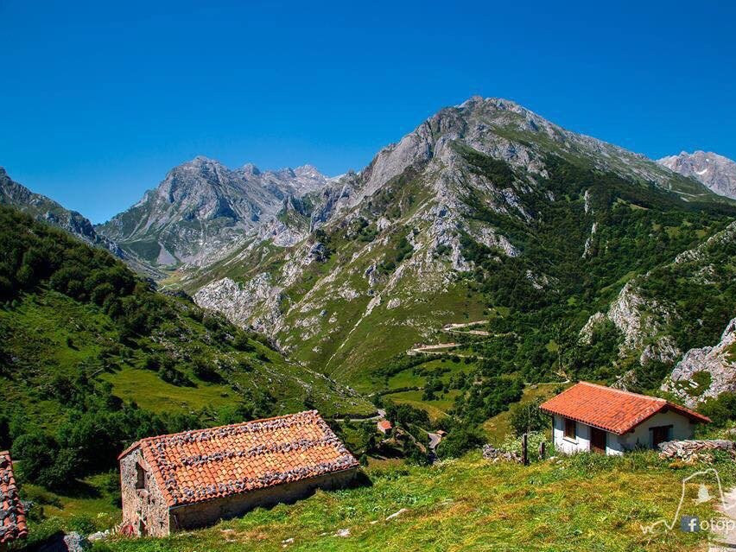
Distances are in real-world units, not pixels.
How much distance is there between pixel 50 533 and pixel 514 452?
81.9ft

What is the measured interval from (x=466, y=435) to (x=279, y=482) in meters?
46.7

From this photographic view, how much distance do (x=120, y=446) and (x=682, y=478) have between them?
45501 mm

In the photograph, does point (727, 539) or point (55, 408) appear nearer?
point (727, 539)

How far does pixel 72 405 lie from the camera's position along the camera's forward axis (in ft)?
187

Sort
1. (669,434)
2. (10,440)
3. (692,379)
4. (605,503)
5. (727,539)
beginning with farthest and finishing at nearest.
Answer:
(692,379) > (10,440) > (669,434) > (605,503) > (727,539)

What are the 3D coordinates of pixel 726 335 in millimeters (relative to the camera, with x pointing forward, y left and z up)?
(63567, -51537, -8555)

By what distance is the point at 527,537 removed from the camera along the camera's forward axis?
14065 mm

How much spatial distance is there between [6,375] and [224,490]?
5286 cm

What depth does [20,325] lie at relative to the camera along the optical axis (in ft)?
235

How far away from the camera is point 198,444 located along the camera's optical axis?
26907 mm

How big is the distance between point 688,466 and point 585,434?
349 inches

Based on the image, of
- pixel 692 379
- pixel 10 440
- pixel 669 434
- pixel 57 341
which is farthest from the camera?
pixel 57 341

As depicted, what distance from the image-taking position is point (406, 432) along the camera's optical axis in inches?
3011

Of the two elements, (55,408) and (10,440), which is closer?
(10,440)

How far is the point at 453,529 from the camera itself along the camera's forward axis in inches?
635

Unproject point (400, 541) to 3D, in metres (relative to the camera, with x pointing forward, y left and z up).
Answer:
(16.04, -1.16, -9.32)

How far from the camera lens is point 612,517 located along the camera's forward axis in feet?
48.9

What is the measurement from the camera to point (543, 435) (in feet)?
123

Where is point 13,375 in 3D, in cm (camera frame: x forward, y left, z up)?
(6021, 4509, -1267)

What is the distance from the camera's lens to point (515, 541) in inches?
551

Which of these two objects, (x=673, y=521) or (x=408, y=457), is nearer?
(x=673, y=521)

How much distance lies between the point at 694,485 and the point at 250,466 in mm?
20960
